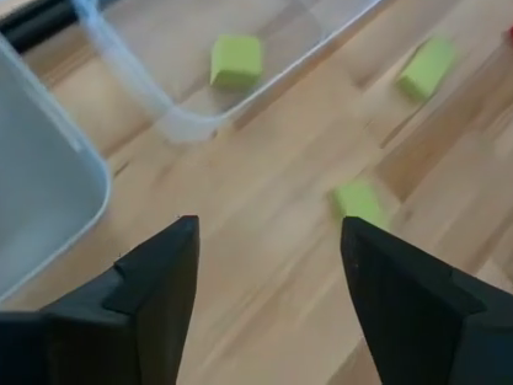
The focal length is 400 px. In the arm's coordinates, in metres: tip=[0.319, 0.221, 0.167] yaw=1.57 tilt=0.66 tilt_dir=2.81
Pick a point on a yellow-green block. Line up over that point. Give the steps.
Yellow-green block: at (431, 63)
Going straight down, the gripper lands at: (195, 261)
Offset right in the picture ≈ 0.203 m
Offset up in the picture ≈ 0.173 m
Picture right, in the arm's axes = (cos(yaw), sin(yaw)) = (cos(1.57), sin(1.57)) = (0.001, 1.000)
Picture up, in the arm's axes = (-sin(yaw), cos(yaw)) = (-1.000, 0.001)
Move = offset right × picture right + offset up × picture up = 0.203 × (0.001, 1.000) + 0.173 × (-1.000, 0.001) = (-0.173, 0.203) m
Target = tip + move = (0.319, 0.221) + (-0.173, 0.203) = (0.146, 0.424) m
Distance to move = √((-0.173)² + 0.203²) = 0.267 m
Lined up already (within 0.02 m)? 0.267 ≥ 0.02, so no
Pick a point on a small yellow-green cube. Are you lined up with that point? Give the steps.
Small yellow-green cube: at (236, 52)
Going straight down, the gripper lands at: (195, 261)
Offset right in the picture ≈ 0.021 m
Offset up in the picture ≈ 0.144 m
Picture right, in the arm's axes = (cos(yaw), sin(yaw)) = (cos(1.57), sin(1.57)) = (0.001, 1.000)
Picture up, in the arm's axes = (-sin(yaw), cos(yaw)) = (-1.000, 0.001)
Move = offset right × picture right + offset up × picture up = 0.021 × (0.001, 1.000) + 0.144 × (-1.000, 0.001) = (-0.144, 0.021) m
Target = tip + move = (0.319, 0.221) + (-0.144, 0.021) = (0.175, 0.242) m
Distance to move = √((-0.144)² + 0.021²) = 0.146 m
Lined up (within 0.02 m)? 0.146 ≥ 0.02, so no
